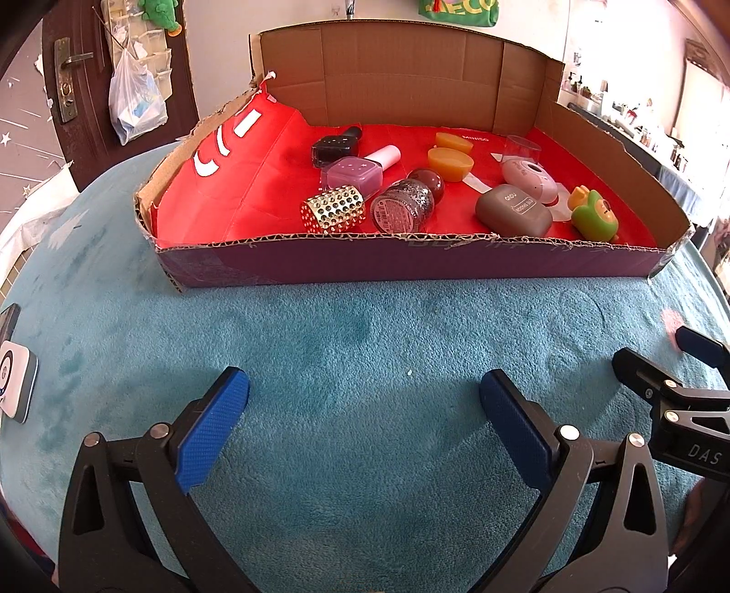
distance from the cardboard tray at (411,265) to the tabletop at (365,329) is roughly 35 mm
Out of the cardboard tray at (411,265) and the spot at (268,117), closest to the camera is the cardboard tray at (411,265).
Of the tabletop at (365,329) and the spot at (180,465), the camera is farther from the tabletop at (365,329).
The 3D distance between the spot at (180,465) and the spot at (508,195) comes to 213 mm.
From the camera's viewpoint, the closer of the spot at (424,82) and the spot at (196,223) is the spot at (196,223).
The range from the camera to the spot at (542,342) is 117 mm.
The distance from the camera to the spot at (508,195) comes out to 162 mm.
